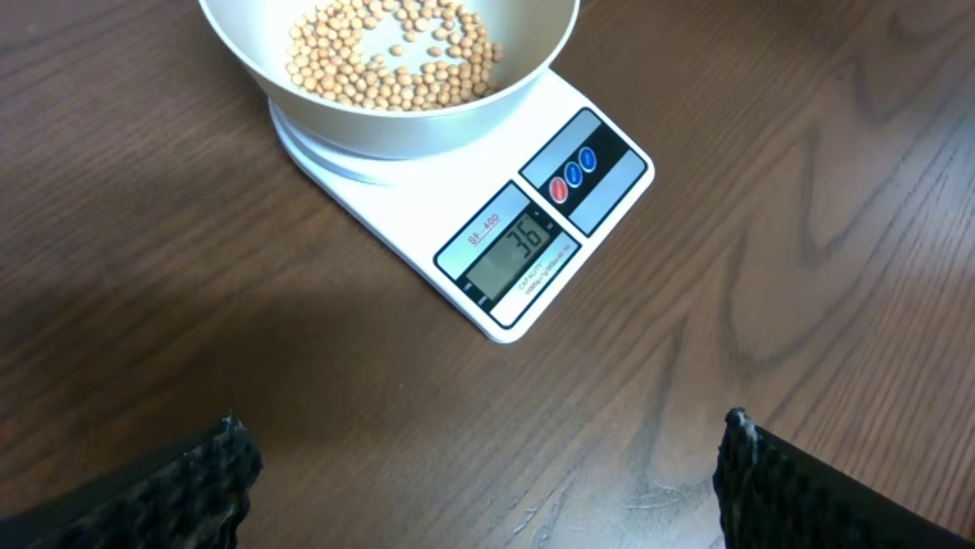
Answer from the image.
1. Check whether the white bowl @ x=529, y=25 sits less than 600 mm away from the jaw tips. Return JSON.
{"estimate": true}
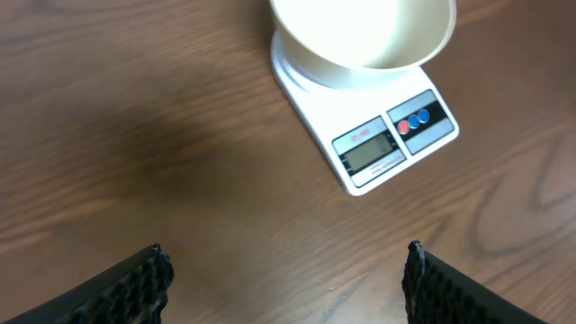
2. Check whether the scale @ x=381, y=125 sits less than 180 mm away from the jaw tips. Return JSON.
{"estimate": false}
